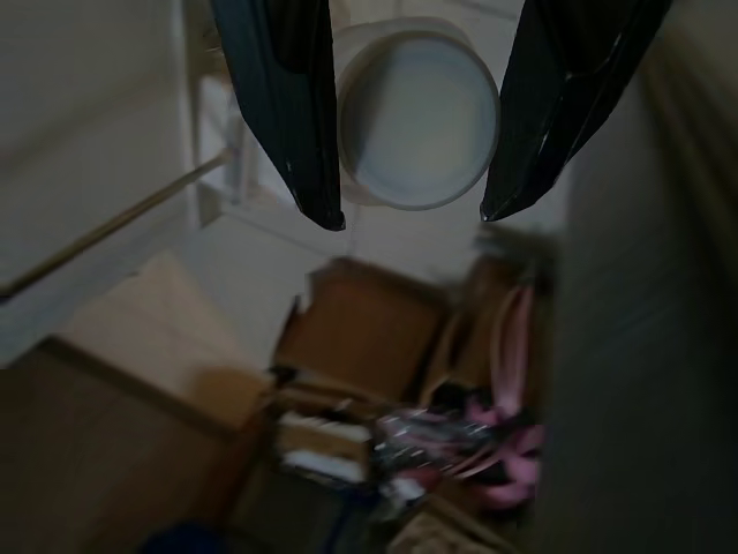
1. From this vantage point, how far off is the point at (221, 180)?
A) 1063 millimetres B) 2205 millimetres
A
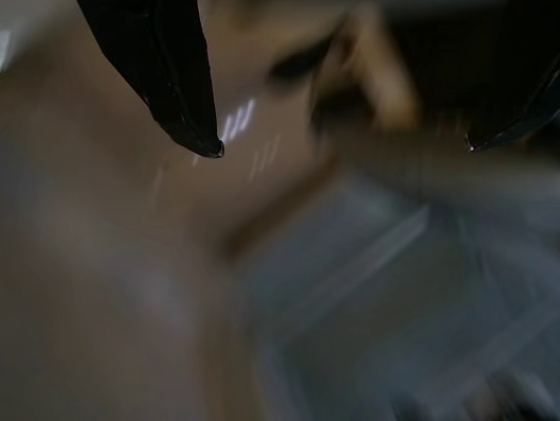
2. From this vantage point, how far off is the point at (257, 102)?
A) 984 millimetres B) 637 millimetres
A
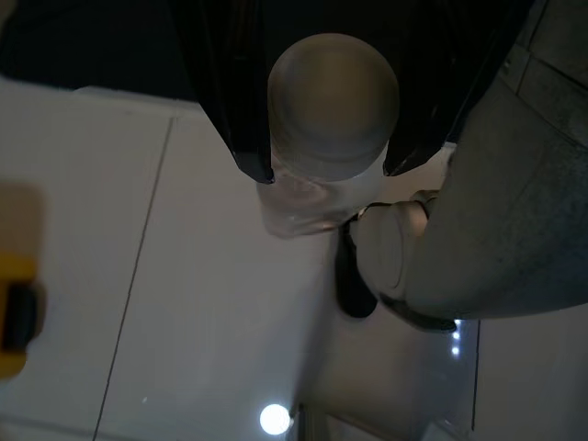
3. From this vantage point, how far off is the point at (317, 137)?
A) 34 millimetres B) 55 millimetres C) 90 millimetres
C
